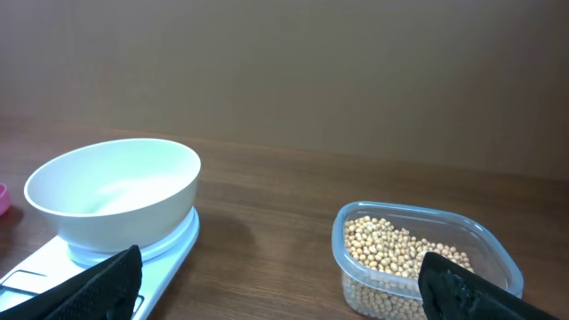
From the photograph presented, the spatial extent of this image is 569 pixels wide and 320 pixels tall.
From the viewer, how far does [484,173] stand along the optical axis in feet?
1.899

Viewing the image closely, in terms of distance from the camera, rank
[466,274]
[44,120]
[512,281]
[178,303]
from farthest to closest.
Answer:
[44,120]
[178,303]
[512,281]
[466,274]

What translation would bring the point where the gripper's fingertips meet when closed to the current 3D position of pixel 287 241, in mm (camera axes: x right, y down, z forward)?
(8, 71, 278)

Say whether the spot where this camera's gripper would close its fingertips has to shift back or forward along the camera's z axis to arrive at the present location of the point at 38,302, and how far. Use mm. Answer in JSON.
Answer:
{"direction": "back", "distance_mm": 35}

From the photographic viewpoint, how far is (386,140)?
1.949 feet

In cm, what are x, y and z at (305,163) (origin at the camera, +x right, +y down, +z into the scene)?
(4.8, 0.7, 57.8)

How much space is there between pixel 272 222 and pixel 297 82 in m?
0.298

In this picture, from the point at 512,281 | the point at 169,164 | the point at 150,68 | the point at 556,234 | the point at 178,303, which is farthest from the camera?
the point at 150,68

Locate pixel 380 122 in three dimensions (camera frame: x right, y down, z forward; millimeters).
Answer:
(198, -75, 579)

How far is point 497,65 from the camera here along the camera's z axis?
49.7cm

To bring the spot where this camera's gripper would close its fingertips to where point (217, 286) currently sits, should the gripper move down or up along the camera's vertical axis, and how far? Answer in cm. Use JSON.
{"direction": "down", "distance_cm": 10.0}

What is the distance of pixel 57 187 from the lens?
31.8 centimetres

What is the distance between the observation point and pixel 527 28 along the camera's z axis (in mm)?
466

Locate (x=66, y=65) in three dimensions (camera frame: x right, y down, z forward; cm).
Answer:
(-48.9, -21.4, 64.7)

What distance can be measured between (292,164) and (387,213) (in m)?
0.269

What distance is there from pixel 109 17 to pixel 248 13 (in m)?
0.293

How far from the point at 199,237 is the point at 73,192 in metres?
0.156

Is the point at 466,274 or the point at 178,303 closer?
the point at 466,274

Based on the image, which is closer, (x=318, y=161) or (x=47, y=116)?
(x=318, y=161)

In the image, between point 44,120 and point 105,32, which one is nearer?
point 105,32

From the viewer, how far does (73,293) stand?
0.212 ft

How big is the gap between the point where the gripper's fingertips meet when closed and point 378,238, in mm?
231

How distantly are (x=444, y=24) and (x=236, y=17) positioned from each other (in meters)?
0.367

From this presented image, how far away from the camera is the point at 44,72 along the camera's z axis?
665mm

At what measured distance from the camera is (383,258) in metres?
0.270

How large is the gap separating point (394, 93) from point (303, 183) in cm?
24.8

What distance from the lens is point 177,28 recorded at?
0.567 m
